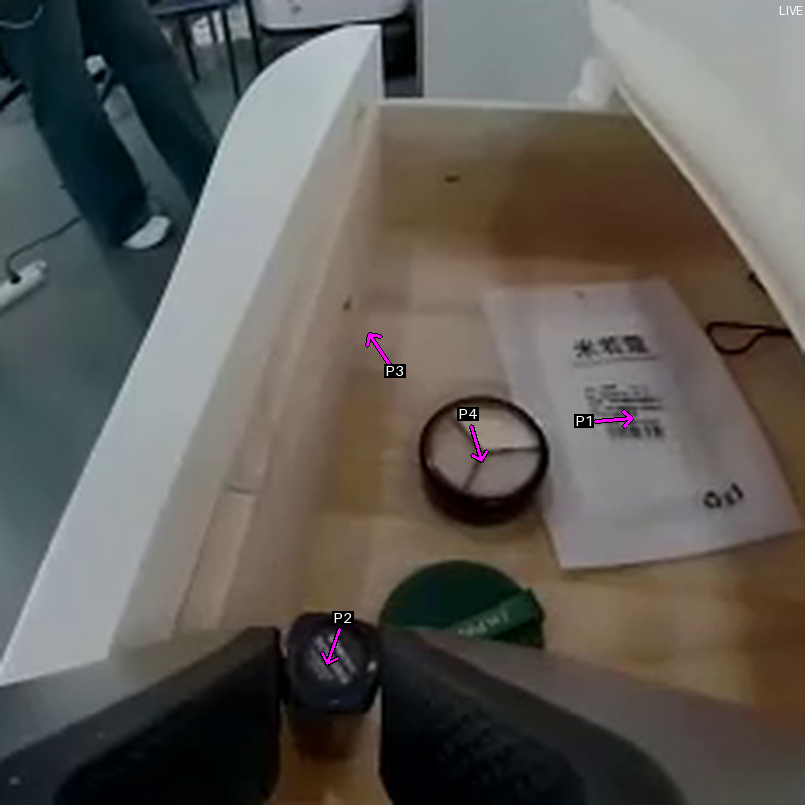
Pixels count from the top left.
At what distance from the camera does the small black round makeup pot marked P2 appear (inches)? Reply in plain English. Estimated at 3.9 inches.
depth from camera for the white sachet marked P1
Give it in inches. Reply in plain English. About 8.3 inches from the camera.
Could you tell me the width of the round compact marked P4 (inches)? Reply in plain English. I'd put it at 2.0 inches.
